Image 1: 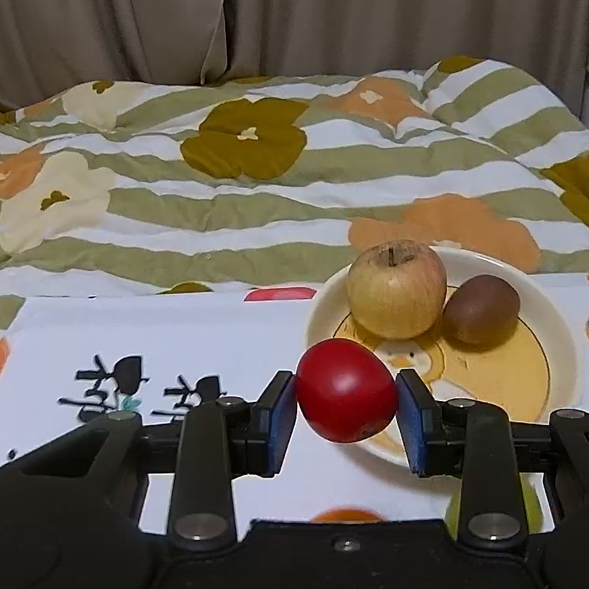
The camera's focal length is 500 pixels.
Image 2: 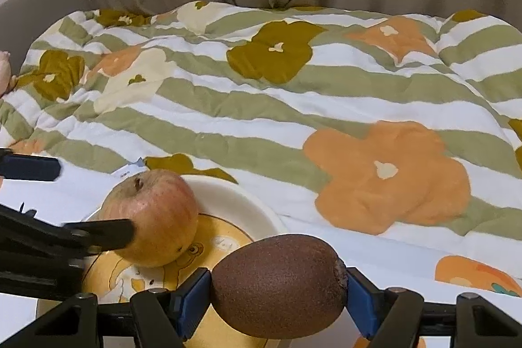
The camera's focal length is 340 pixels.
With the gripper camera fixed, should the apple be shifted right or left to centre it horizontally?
Right
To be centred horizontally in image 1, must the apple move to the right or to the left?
Left
